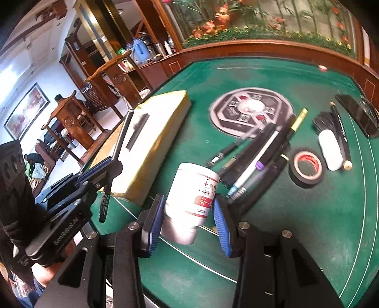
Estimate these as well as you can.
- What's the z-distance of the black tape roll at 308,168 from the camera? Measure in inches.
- Roughly 6.5 in
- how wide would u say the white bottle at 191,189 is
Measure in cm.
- Roughly 3.3 cm
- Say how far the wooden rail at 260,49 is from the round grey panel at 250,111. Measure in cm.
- Roughly 106.8 cm
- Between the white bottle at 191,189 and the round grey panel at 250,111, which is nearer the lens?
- The white bottle
